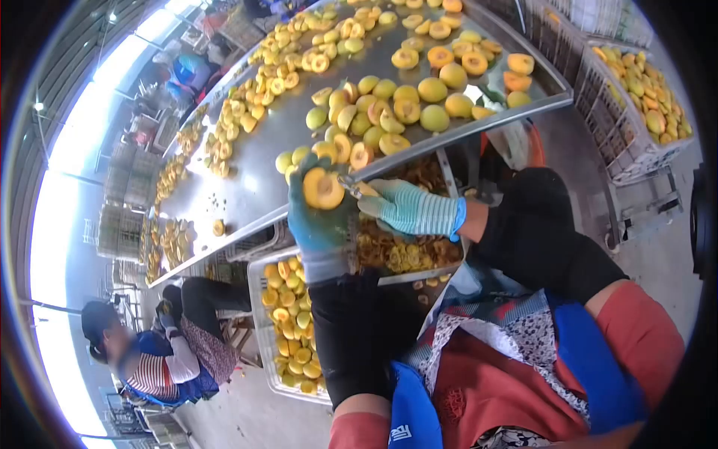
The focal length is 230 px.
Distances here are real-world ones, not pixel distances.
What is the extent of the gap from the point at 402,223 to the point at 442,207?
0.054 metres

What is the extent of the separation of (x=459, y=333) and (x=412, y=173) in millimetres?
562

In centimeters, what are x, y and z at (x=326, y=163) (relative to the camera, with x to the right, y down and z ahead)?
(-4.7, -8.4, 33.1)

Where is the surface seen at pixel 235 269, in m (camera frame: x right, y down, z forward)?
(-0.643, 0.256, 1.065)

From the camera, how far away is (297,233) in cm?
30.2

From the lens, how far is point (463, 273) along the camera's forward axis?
0.387m

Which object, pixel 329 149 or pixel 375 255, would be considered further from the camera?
pixel 375 255

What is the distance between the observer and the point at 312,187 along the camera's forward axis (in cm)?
32.2

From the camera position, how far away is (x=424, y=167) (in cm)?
73.4

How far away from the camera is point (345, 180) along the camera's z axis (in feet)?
1.034

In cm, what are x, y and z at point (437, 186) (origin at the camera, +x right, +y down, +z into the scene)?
(26.6, -11.6, 73.6)

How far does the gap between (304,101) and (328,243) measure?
0.573m

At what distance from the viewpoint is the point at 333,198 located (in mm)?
324

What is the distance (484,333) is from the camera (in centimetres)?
19.9

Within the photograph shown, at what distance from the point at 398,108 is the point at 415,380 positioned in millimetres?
462

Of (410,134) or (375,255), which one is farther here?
(375,255)

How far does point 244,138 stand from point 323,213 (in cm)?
66.1

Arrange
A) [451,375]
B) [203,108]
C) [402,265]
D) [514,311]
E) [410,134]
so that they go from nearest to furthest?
[451,375], [514,311], [410,134], [402,265], [203,108]

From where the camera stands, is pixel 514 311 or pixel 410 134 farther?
pixel 410 134

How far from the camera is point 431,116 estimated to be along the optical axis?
0.407 m

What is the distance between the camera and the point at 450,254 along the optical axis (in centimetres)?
57.6

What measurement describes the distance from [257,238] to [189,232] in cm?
33.8

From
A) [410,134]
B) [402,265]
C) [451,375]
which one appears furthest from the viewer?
[402,265]
